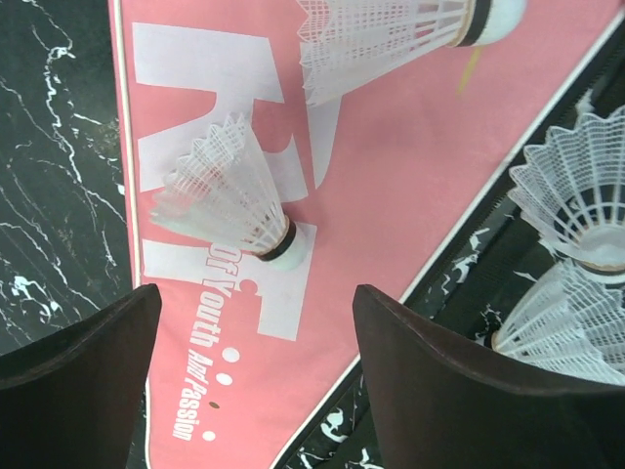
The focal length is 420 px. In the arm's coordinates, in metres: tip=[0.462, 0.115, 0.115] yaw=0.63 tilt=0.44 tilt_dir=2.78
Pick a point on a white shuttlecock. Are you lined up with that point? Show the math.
White shuttlecock: at (237, 195)
Going straight down, the gripper lands at: (297, 201)
Gap right in the image ≈ -0.027 m
Gap up in the image ≈ 0.006 m
Image right, in the arm's axes = (cos(yaw), sin(yaw)) = (cos(0.63), sin(0.63)) = (0.808, 0.589)
Image up, in the arm's axes = (-sin(yaw), cos(yaw)) = (-0.589, 0.808)
Move = gap right · image right + gap up · image up = -0.027 · (0.808, 0.589) + 0.006 · (-0.589, 0.808) = (-0.025, -0.011) m
New position = tip + move = (0.462, 0.115) + (-0.025, -0.011) = (0.437, 0.104) m
Length of the move = √((-0.025)² + (-0.011)²) = 0.027 m
Lined up (within 0.02 m)? 0.027 ≥ 0.02, so no
